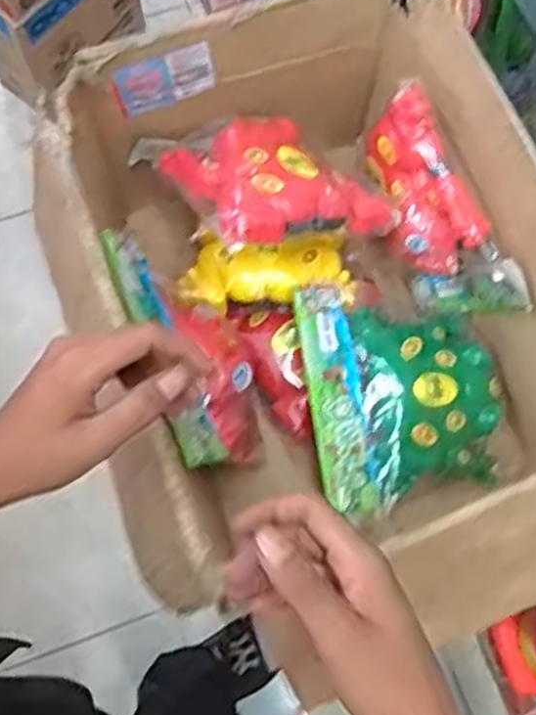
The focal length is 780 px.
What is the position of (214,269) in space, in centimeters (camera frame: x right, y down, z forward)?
(-4.8, -8.0, 70.4)

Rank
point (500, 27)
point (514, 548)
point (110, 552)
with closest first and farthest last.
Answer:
point (514, 548) < point (500, 27) < point (110, 552)

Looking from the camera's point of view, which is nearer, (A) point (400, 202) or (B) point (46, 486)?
(B) point (46, 486)

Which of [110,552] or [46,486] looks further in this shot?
[110,552]

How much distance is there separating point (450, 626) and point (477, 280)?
279 millimetres

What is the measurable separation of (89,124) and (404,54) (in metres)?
0.282

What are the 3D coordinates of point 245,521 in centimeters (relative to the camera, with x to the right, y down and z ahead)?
(-1.1, 8.2, 40.1)

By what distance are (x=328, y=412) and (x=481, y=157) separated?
24.0 cm

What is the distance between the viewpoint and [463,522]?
491 millimetres

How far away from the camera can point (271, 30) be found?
25.01 inches

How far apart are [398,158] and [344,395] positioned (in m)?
0.209

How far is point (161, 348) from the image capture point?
0.421 meters

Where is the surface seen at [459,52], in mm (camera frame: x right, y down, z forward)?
(152, -242, 597)

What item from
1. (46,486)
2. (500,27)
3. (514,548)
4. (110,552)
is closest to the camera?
(46,486)

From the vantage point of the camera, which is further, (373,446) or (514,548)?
(373,446)

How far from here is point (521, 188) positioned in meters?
0.587

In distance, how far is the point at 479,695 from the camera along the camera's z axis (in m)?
1.306

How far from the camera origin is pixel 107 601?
130.3cm

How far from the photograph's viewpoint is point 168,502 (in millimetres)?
491

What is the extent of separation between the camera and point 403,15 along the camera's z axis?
2.118 ft

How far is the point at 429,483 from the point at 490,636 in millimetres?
601

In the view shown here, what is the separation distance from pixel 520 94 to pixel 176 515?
0.669 meters

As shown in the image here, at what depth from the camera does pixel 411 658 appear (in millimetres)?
375
